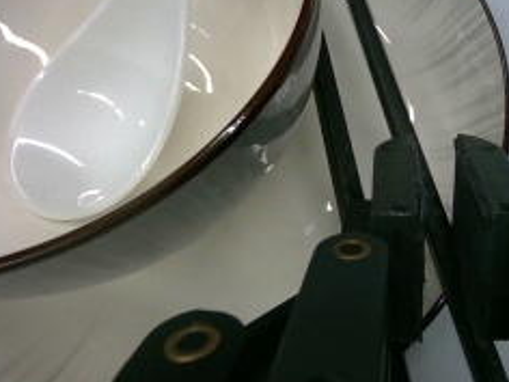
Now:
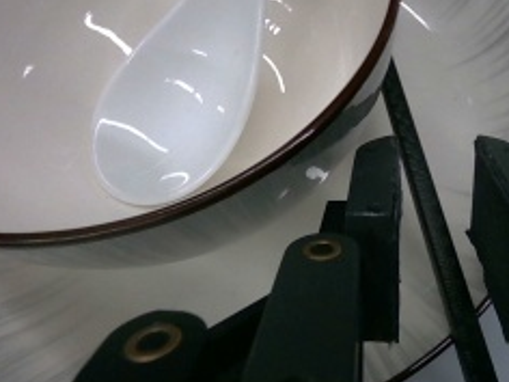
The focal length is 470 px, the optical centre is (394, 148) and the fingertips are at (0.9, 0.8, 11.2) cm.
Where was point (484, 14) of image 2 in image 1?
[442, 20]
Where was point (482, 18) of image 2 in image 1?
[440, 24]
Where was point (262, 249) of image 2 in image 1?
[198, 262]
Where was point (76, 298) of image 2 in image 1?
out of view
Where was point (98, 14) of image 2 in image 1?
[15, 17]
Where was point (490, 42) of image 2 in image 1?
[450, 48]
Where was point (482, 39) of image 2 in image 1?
[441, 46]
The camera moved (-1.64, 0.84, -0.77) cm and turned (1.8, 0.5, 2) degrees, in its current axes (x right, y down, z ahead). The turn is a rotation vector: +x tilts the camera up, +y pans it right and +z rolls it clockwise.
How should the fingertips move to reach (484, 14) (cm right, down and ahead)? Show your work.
In image 1: (442, 20)
Lens distortion: small
Without the rotation = (442, 20) rotated by (-1.8, -0.5, -2) degrees = (433, 34)
Shift in x = 433 - 484 = -51 px
Pixels from centre = 433 - 394 = 39 px
Depth = (focal length * move right - pixels from centre * move ahead) / shift = (470 * (-1.64) - 39 * (-0.77)) / (-51) = (-770.8 - (-30.03)) / (-51) = -740.77 / (-51) = 14.5 cm
Right of the camera = (x - centre x) * depth / focal length = (484 - 394) * 14.5 / 470 = 2.8 cm
Down from the camera = (y - centre y) * depth / focal length = (14 - 148) * 14.5 / 470 = -4.1 cm
From the fingertips = (right, down, depth) - fingertips = (2.8, -4.1, 14.5) - (0.9, 0.8, 11.2) = (1.9, -4.9, 3.3) cm
If I closed now, would that point be between the fingertips? no
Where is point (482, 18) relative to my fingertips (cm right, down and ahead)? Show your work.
In image 1: (440, 24)
Lens distortion: small
Without the rotation = (440, 24) rotated by (-1.8, -0.5, -2) degrees = (431, 38)
Shift in x = 431 - 482 = -51 px
Pixels from centre = 431 - 394 = 37 px
Depth = (focal length * move right - pixels from centre * move ahead) / shift = (470 * (-1.64) - 37 * (-0.77)) / (-51) = (-770.8 - (-28.49)) / (-51) = -742.31 / (-51) = 14.6 cm
Right of the camera = (x - centre x) * depth / focal length = (482 - 394) * 14.6 / 470 = 2.7 cm
Down from the camera = (y - centre y) * depth / focal length = (18 - 148) * 14.6 / 470 = -4.0 cm
From the fingertips = (right, down, depth) - fingertips = (2.7, -4.0, 14.6) - (0.9, 0.8, 11.2) = (1.8, -4.8, 3.4) cm
If I closed now, would that point be between the fingertips? no
